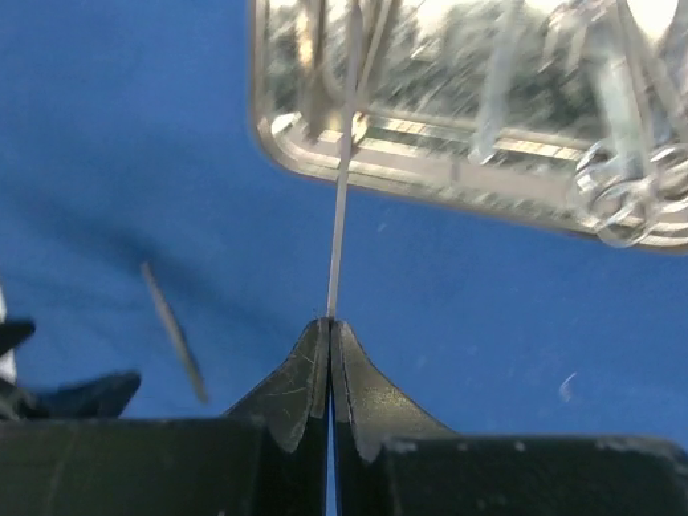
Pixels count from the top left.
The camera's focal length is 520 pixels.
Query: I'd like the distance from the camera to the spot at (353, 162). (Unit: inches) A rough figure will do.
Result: 11 in.
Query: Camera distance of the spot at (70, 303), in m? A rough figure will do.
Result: 0.43 m.
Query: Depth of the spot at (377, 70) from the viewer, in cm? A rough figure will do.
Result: 26 cm.
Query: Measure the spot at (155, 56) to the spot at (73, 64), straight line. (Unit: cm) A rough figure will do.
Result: 7 cm.
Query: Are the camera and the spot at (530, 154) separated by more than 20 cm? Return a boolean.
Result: True
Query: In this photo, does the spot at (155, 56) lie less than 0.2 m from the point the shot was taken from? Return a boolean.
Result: False
